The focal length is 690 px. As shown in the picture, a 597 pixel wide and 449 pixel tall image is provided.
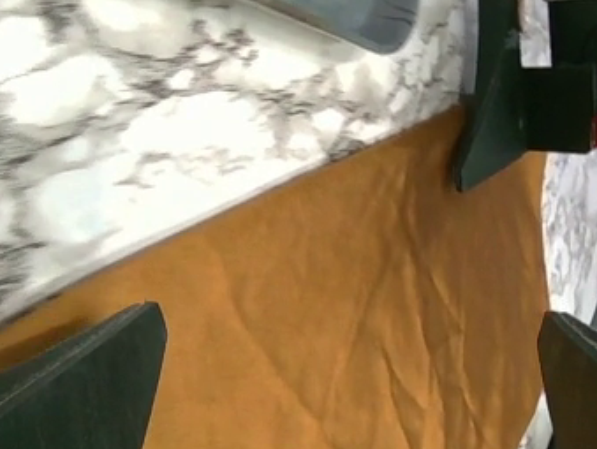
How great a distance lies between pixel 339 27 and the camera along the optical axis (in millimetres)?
242

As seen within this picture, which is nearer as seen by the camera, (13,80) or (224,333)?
(13,80)

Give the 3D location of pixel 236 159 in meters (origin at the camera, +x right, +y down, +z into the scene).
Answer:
(-0.018, -0.020, 0.212)

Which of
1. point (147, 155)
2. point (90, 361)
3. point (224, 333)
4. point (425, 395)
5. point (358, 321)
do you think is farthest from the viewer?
point (425, 395)

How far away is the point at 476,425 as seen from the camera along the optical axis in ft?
1.273

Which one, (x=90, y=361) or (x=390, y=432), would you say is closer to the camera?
(x=90, y=361)

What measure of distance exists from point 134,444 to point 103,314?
40mm

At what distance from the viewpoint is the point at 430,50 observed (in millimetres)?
348

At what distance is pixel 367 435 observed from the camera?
27.5 cm

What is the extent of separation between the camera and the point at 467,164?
356mm

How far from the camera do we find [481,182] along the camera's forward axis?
1.244ft

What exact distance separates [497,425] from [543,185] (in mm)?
219

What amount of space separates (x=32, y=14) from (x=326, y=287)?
0.137 meters

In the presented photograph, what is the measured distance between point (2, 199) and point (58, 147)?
18 mm

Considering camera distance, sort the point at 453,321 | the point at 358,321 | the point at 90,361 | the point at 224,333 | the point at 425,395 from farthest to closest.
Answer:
the point at 453,321
the point at 425,395
the point at 358,321
the point at 224,333
the point at 90,361

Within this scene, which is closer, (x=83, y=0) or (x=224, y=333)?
(x=83, y=0)

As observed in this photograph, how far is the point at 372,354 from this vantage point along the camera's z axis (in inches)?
11.10

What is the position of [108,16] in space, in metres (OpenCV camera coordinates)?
(-0.045, -0.050, 0.172)

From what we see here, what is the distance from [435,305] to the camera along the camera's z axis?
340mm

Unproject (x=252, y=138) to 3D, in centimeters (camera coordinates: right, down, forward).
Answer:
(-1.4, -2.7, 21.9)

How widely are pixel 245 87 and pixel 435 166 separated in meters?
0.156

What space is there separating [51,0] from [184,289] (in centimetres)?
7.7

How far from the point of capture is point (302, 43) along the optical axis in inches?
9.64
